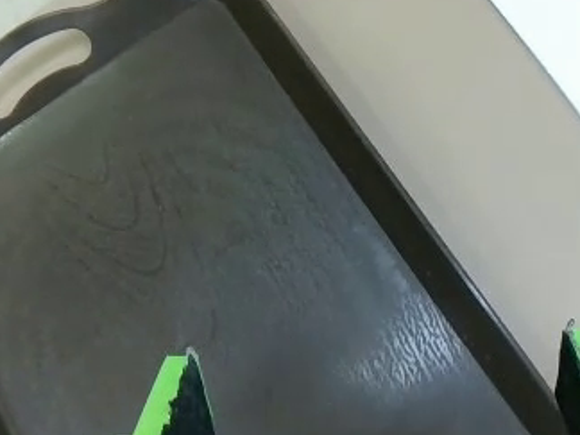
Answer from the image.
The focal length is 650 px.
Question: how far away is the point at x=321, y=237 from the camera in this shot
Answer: Roughly 0.35 m from the viewpoint.

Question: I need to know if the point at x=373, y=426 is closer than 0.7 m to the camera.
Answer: Yep

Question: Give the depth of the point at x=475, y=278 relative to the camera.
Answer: Roughly 0.33 m from the viewpoint.

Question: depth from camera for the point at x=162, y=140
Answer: The depth is 0.37 m.

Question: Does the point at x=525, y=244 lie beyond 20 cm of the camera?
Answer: Yep

